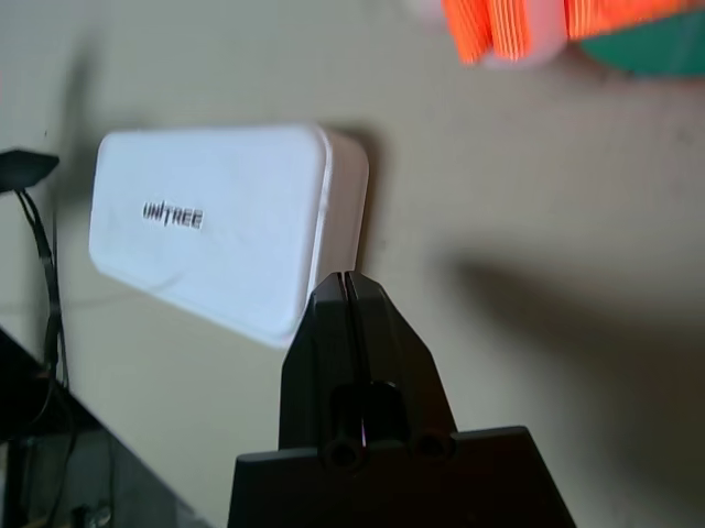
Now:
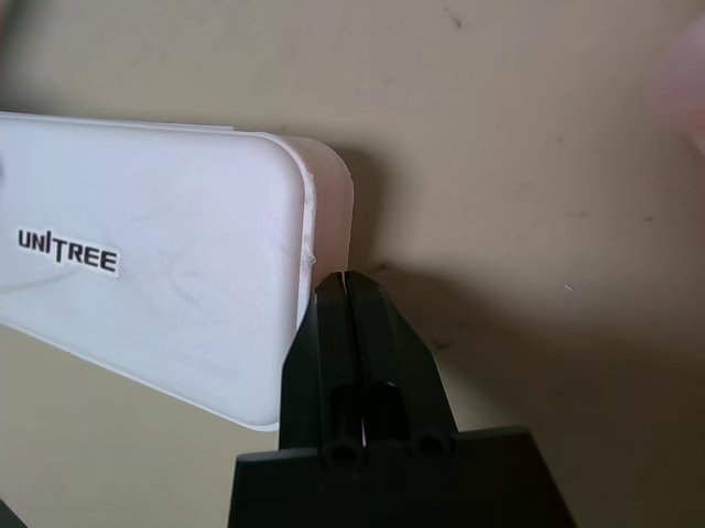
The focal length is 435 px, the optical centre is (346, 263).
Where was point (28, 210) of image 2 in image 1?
[129, 195]
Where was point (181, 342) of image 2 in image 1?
[229, 250]
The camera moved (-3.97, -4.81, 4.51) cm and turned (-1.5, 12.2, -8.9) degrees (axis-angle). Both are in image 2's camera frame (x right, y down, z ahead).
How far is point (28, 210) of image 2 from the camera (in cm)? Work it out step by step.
Match in image 1: (129, 195)
Lens distortion: small
With the camera's turn undone = (129, 195) rotated by (1.5, -12.2, 8.9) degrees = (13, 127)
Disparity in y = 127 - 210 = -83 px
Pixels from centre = 127 - 263 = -136 px
Depth = (focal length · move down - pixels from centre · move ahead) / disparity = (435 · (-4.81) - (-136) · 4.51) / (-83) = (-2092.35 - (-613.36)) / (-83) = -1478.99 / (-83) = 17.8 cm
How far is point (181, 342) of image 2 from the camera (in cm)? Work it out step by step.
Match in image 1: (229, 250)
Lens distortion: small
With the camera's turn undone = (229, 250) rotated by (1.5, -12.2, 8.9) degrees = (127, 210)
Disparity in y = 210 - 342 = -132 px
Pixels from centre = 210 - 263 = -53 px
Depth = (focal length · move down - pixels from centre · move ahead) / disparity = (435 · (-4.81) - (-53) · 4.51) / (-132) = (-2092.35 - (-239.03)) / (-132) = -1853.32 / (-132) = 14.0 cm
